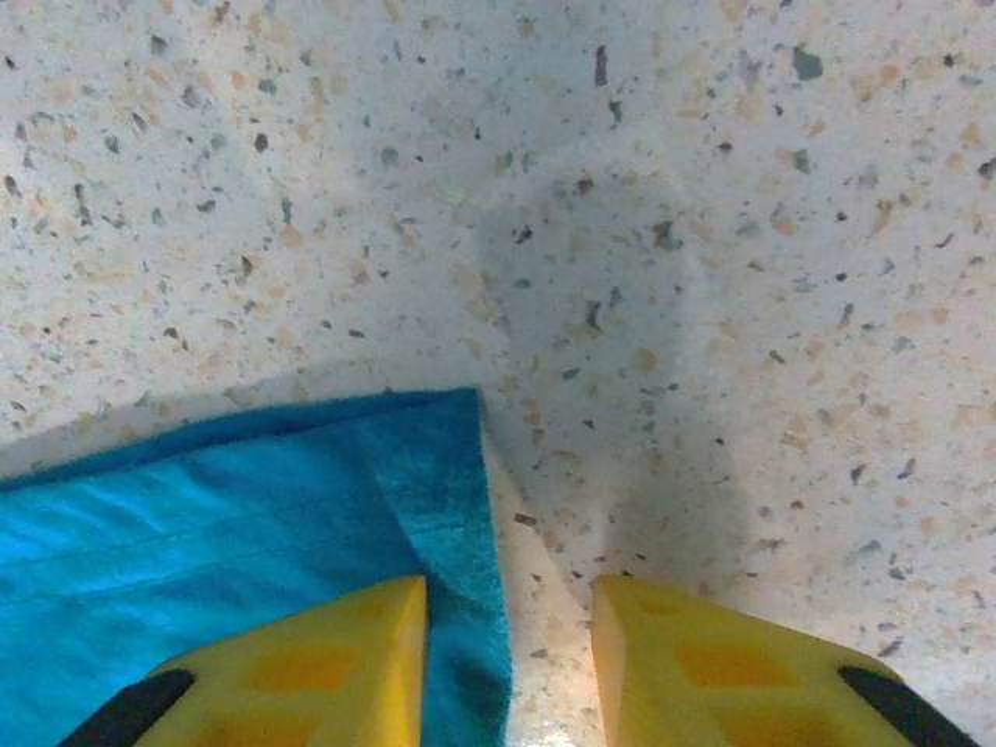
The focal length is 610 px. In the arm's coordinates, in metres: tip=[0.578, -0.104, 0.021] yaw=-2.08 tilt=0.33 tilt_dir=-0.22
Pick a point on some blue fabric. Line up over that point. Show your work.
Blue fabric: pixel (157, 548)
Spot straight below the gripper: (510, 598)
Error right in the picture: about -0.059 m
Error up in the picture: about 0.006 m
Picture right, in the arm's axes = (cos(yaw), sin(yaw)) = (cos(-2.08), sin(-2.08)) = (-0.487, -0.873)
Picture up, in the arm's axes = (-sin(yaw), cos(yaw)) = (0.873, -0.487)
Move = error right * picture right + error up * picture up = -0.059 * (-0.487, -0.873) + 0.006 * (0.873, -0.487) = (0.034, 0.049) m
Target = tip + move = (0.578, -0.104) + (0.034, 0.049) = (0.612, -0.055) m
Length of the move = sqrt(0.034^2 + 0.049^2) = 0.060 m
Lined up already (within 0.02 m)? 0.060 >= 0.02, so no
